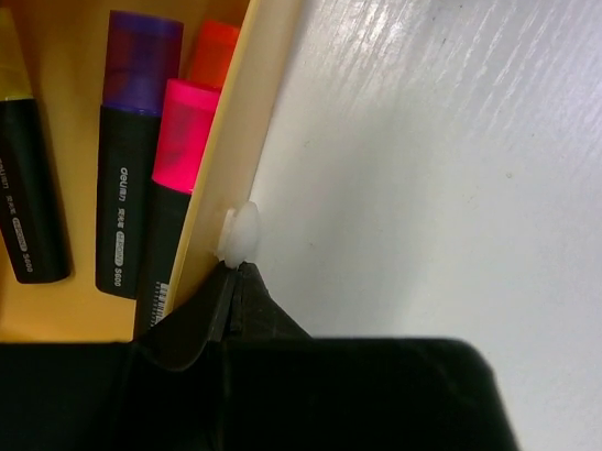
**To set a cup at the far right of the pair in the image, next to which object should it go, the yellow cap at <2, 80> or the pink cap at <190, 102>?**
the pink cap

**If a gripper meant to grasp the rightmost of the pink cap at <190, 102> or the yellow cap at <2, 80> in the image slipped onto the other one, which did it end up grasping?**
the yellow cap

